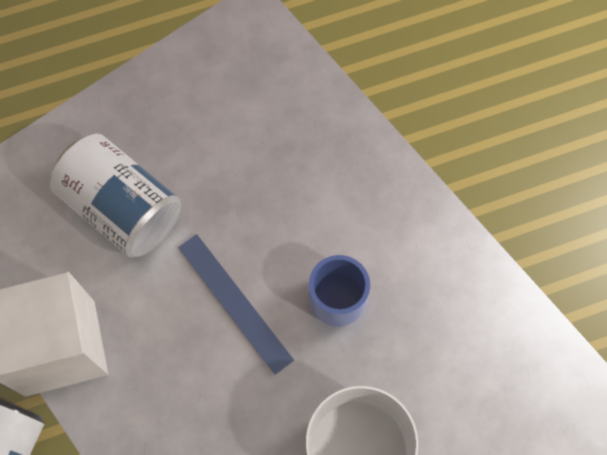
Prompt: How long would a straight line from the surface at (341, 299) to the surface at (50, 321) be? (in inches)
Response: 10.7 inches

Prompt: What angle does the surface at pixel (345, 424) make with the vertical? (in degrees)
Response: 90 degrees

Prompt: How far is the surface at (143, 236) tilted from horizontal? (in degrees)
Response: 90 degrees

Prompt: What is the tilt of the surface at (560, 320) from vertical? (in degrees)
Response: 90 degrees

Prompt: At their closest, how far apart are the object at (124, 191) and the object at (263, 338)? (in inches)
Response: 0.7 inches

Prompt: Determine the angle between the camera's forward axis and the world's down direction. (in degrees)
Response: 20 degrees

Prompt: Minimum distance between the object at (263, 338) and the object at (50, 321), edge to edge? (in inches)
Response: 3.8 inches

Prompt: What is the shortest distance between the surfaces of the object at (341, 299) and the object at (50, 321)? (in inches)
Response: 7.9 inches

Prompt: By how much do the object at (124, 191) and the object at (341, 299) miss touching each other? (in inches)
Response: 5.7 inches

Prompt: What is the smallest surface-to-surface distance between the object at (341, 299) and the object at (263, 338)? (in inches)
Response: 1.7 inches

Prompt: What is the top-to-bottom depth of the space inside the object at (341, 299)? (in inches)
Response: 1.8 inches

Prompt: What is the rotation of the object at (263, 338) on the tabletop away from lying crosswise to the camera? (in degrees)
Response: 52 degrees

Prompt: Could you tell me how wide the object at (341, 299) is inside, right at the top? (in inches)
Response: 1.9 inches

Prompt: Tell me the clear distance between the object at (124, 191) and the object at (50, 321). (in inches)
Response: 2.0 inches

